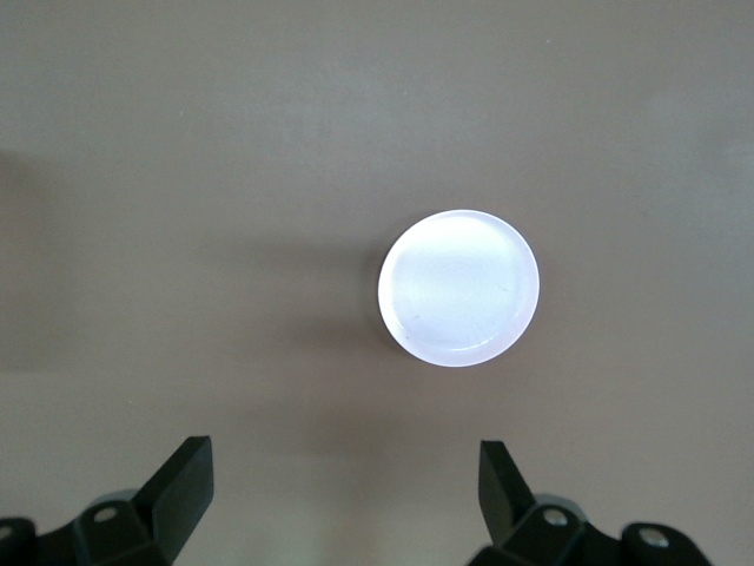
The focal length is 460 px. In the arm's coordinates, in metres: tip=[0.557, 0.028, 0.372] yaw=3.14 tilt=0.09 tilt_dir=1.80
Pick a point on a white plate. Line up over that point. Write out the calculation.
White plate: pixel (460, 276)
Where the gripper would land: (360, 271)
Offset right in the picture ≈ 0.116 m
Offset up in the picture ≈ -0.007 m
Picture right, in the arm's axes = (cos(yaw), sin(yaw)) = (cos(3.14), sin(3.14)) = (-1.000, 0.002)
Picture up, in the arm's axes = (-sin(yaw), cos(yaw)) = (-0.002, -1.000)
Move = offset right × picture right + offset up × picture up = 0.116 × (-1.000, 0.002) + (-0.007) × (-0.002, -1.000) = (-0.116, 0.007) m
New position = tip + move = (0.557, 0.028) + (-0.116, 0.007) = (0.441, 0.035) m
Length of the move = √((-0.116)² + 0.007²) = 0.116 m
Lined up to begin with (within 0.02 m)? 0.116 ≥ 0.02, so no
